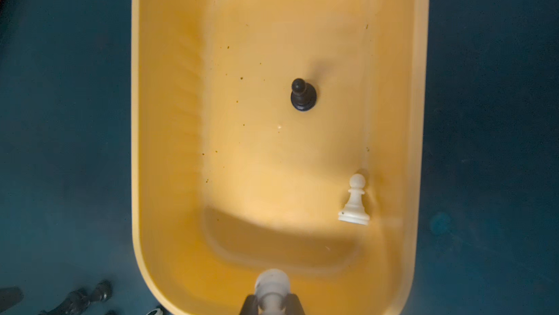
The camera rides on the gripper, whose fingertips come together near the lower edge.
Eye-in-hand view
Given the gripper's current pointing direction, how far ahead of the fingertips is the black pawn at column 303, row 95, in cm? About 11.0 cm along the axis.
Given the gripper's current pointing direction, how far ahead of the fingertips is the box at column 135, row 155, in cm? About 7.4 cm along the axis.
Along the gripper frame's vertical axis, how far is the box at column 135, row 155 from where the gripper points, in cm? Go 3.6 cm up.
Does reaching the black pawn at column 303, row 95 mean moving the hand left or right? Going by the photo, right.
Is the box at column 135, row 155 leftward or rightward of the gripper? Left, judging by the image.
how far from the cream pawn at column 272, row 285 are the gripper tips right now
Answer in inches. Estimated at 0.5 in.
